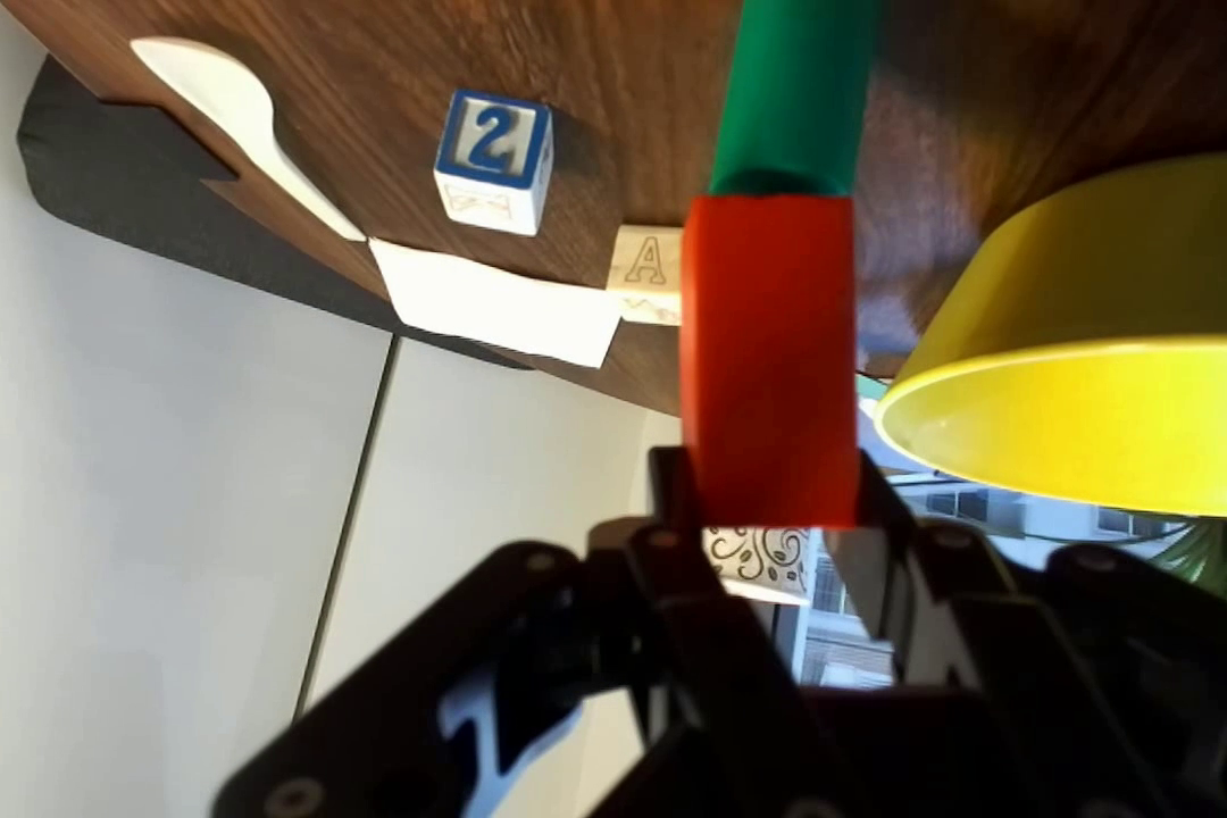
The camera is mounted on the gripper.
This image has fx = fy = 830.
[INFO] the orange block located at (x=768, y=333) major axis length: 0.060 m
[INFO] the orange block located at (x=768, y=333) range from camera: 0.152 m
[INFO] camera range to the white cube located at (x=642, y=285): 0.310 m
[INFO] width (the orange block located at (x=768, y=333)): 0.031 m
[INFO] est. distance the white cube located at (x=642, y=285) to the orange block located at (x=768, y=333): 0.163 m
